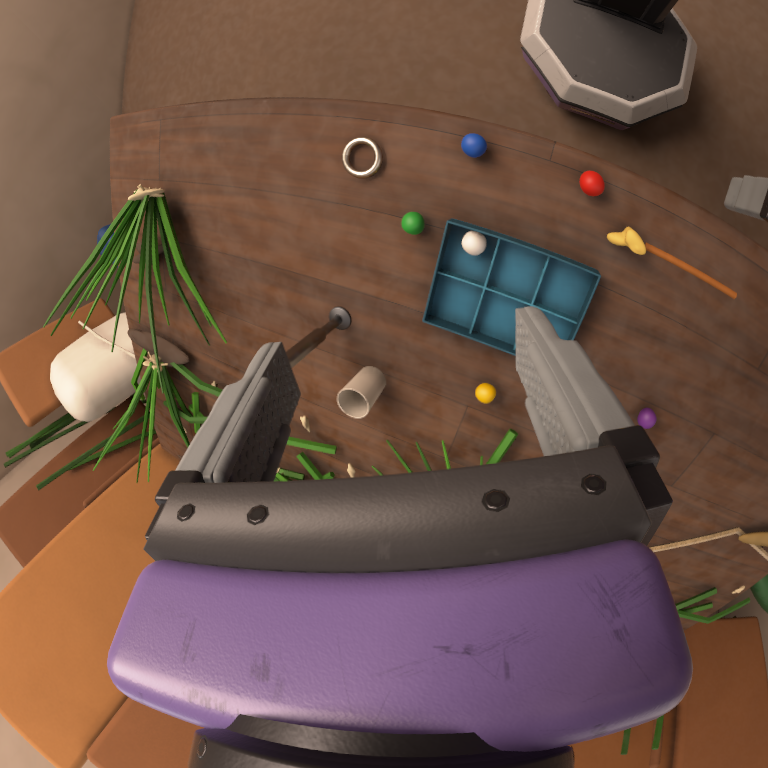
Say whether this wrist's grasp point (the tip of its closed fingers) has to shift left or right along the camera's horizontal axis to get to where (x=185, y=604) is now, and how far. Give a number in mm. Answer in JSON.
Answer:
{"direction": "left", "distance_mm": 40}

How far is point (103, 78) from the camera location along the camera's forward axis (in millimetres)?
1180

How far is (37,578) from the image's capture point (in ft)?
2.37

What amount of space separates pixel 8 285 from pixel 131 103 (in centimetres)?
122.6

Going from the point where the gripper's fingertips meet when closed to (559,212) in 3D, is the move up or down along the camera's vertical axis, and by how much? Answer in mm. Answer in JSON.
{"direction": "up", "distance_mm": 217}

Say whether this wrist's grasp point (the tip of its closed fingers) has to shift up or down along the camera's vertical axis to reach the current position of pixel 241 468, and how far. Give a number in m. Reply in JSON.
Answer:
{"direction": "down", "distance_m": 0.038}

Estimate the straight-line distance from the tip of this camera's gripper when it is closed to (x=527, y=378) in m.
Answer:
0.05

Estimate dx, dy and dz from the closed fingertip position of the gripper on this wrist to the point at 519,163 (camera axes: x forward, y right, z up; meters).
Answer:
(0.264, 0.172, 0.279)

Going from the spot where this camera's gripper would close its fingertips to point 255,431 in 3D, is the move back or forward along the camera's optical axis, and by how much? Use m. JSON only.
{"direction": "back", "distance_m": 0.033}

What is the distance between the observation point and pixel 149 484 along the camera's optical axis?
118.0cm

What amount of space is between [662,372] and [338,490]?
23.62 inches

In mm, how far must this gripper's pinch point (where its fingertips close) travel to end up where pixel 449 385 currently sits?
502

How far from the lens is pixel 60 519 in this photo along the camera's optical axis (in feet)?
3.77

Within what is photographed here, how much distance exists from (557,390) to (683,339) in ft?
1.73

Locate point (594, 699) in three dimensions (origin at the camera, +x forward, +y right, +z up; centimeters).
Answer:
(2.9, 2.5, -3.8)

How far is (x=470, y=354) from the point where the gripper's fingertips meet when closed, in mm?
465

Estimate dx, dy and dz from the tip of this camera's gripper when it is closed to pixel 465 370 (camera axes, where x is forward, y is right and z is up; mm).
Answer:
(463, 129, 10)

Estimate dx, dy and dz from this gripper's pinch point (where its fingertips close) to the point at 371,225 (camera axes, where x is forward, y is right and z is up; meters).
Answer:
(0.392, -0.026, 0.232)

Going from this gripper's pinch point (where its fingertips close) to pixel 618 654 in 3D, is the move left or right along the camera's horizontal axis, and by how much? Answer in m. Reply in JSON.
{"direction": "right", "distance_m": 0.023}

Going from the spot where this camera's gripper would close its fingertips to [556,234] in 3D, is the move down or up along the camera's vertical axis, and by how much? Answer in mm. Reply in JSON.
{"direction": "up", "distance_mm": 191}
